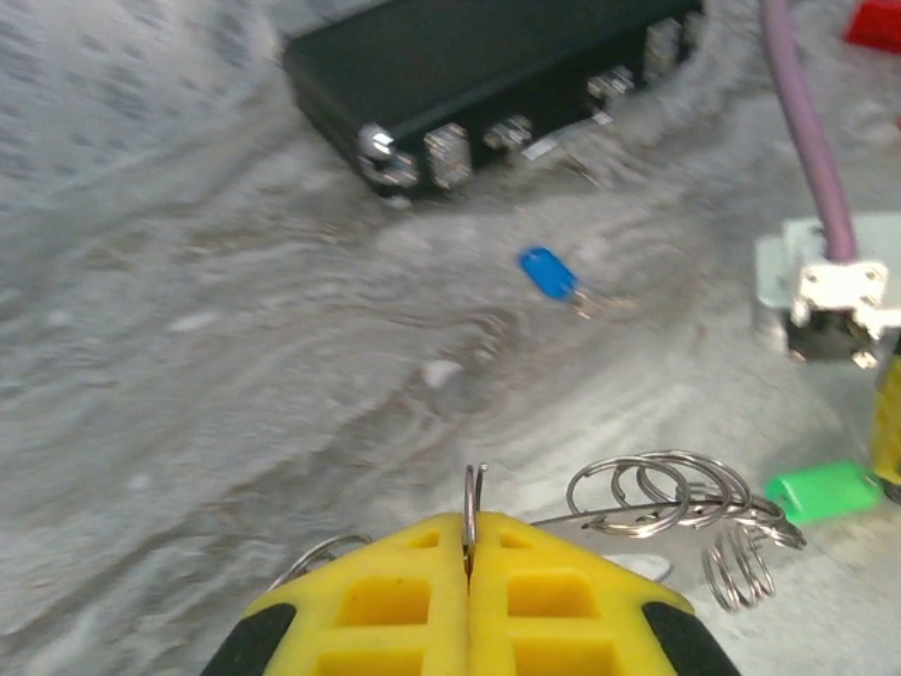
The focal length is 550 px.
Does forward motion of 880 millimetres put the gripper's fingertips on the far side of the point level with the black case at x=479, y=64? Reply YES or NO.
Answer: YES
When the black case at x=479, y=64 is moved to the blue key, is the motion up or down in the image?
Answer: down
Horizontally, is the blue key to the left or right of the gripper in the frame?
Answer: right
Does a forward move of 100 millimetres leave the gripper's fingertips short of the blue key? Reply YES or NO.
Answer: YES
